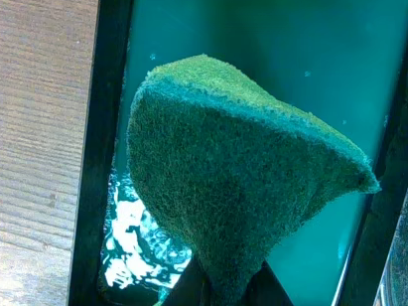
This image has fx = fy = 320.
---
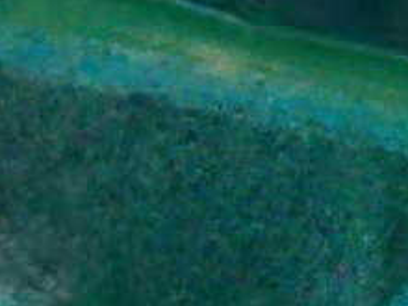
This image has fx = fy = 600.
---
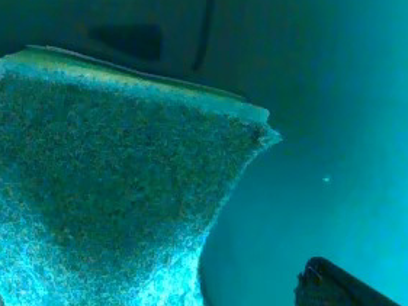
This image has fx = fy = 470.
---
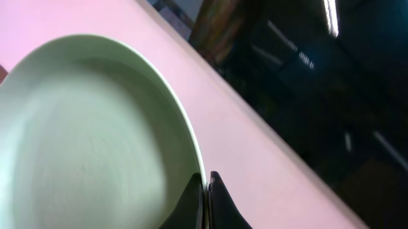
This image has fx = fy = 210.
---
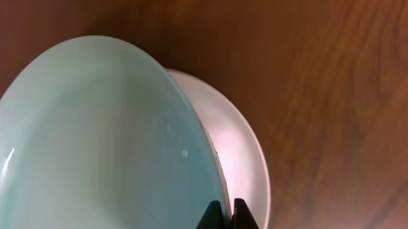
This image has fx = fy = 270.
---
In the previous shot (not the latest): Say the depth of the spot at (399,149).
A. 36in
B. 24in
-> B
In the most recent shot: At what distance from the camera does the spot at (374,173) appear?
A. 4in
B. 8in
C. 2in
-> B
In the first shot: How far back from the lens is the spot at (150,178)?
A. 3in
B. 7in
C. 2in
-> A
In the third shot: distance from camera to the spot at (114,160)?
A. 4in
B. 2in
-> A
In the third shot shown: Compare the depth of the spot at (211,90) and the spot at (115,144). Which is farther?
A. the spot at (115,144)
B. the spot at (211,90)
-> B
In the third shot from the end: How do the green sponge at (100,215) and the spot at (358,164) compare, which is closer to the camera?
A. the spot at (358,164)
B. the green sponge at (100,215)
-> B
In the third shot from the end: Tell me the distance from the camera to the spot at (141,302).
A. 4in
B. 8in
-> A
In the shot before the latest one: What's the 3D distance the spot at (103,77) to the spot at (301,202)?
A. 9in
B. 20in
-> B
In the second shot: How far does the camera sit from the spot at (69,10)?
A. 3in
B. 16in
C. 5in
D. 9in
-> A
